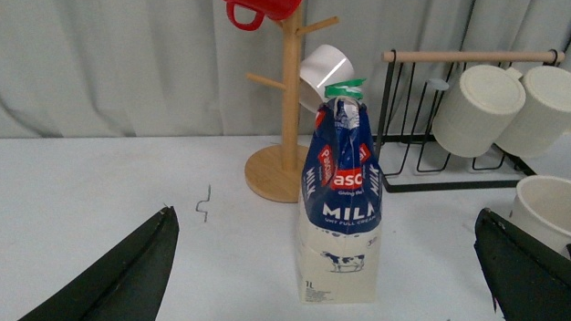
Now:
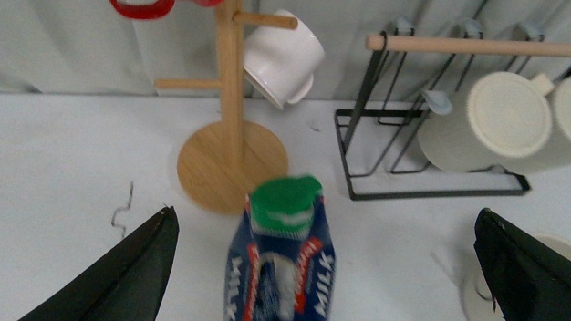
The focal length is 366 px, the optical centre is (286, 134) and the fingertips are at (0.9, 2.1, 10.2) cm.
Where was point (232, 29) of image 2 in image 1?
[294, 41]
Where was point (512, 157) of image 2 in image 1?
[501, 114]
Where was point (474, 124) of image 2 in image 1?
[468, 95]
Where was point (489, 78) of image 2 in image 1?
[472, 68]
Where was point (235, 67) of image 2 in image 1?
[295, 72]
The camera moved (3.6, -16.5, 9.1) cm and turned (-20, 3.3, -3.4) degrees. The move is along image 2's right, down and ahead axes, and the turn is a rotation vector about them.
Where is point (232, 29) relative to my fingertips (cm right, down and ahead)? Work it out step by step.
Match in image 1: (294, 41)
Lens distortion: small
Corrected for the turn = (294, 41) rotated by (20, -3.3, 3.4) degrees = (283, -115)
Parallax in y = -115 − 29 = -144 px
Pixels from centre = -115 − 134 = -249 px
Depth = (focal length × move down − pixels from centre × move ahead) ÷ parallax = (366 × (-16.5) − (-249) × 9.1) ÷ (-144) = (-6039 − (-2265.9)) ÷ (-144) = -3773.1 ÷ (-144) = 26.2 cm
Right of the camera = (x − centre x) × depth ÷ focal length = (232 − 286) × 26.2 ÷ 366 = -3.9 cm
Down from the camera = (y − centre y) × depth ÷ focal length = (29 − 134) × 26.2 ÷ 366 = -7.5 cm
From the fingertips = (right, down, depth) − fingertips = (-3.9, -7.5, 26.2) − (0.9, 2.1, 10.2) = (-4.8, -9.6, 16.0) cm
Between the fingers? no
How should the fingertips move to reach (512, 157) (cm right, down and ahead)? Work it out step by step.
Match in image 1: (501, 114)
Lens distortion: small
Corrected for the turn = (501, 114) rotated by (20, -3.3, 3.4) degrees = (493, -6)
Parallax in y = -6 − 157 = -163 px
Pixels from centre = -6 − 134 = -140 px
Depth = (focal length × move down − pixels from centre × move ahead) ÷ parallax = (366 × (-16.5) − (-140) × 9.1) ÷ (-163) = (-6039 − (-1274)) ÷ (-163) = -4765 ÷ (-163) = 29.2 cm
Right of the camera ≈ 18.2 cm
Down from the camera ≈ 1.9 cm
From the fingertips = (right, down, depth) − fingertips = (18.2, 1.9, 29.2) − (0.9, 2.1, 10.2) = (17.3, -0.2, 19.0) cm
Between the fingers? no
